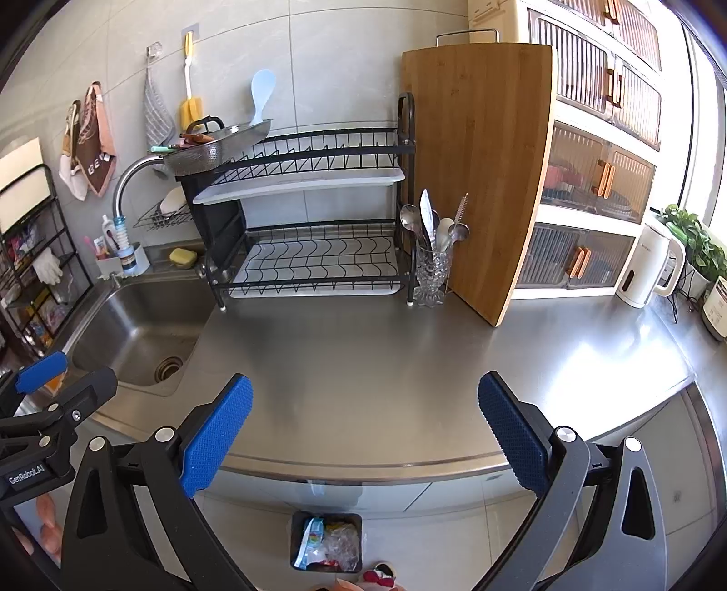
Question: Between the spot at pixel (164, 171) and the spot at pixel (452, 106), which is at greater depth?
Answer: The spot at pixel (164, 171).

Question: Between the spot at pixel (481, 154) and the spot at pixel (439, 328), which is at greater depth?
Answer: The spot at pixel (439, 328).

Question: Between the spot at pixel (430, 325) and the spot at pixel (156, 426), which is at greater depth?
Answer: The spot at pixel (430, 325).

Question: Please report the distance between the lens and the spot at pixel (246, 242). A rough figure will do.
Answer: Close to 27 inches.

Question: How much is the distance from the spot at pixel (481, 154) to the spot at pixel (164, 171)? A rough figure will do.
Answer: Roughly 29 inches in a straight line.

